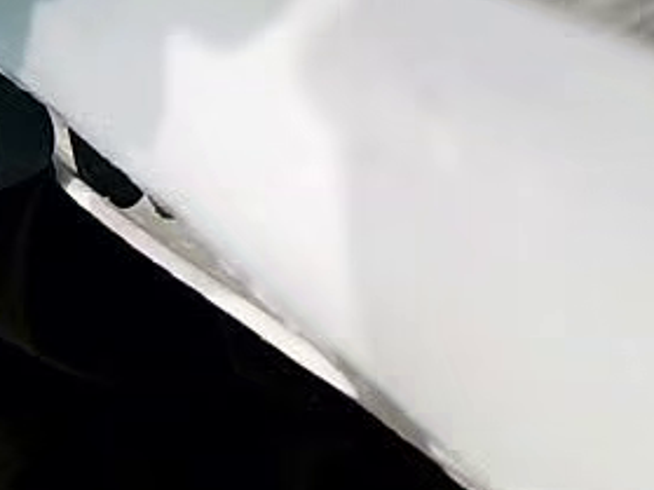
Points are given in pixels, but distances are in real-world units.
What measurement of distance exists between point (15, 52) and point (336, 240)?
4.3 centimetres

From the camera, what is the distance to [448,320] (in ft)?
0.207

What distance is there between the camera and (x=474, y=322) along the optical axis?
0.206 ft

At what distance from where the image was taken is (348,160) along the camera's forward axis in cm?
6.2

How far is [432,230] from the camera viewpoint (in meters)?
0.062

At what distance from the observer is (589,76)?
63 millimetres

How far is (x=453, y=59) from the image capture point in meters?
0.064

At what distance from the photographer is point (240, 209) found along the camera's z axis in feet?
0.223

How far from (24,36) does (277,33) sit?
3.0cm

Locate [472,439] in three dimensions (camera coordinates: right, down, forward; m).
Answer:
(0.012, 0.016, 0.064)

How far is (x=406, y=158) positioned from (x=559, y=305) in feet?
0.054

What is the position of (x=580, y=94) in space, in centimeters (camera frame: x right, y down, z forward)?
(2.0, -1.2, 6.2)

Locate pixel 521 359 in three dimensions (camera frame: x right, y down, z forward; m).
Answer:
(0.015, 0.009, 0.063)

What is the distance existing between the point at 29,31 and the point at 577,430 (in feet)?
0.211

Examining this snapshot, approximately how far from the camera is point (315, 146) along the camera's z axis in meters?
0.063

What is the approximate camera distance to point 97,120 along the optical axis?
76 mm

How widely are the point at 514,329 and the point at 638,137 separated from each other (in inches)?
0.70
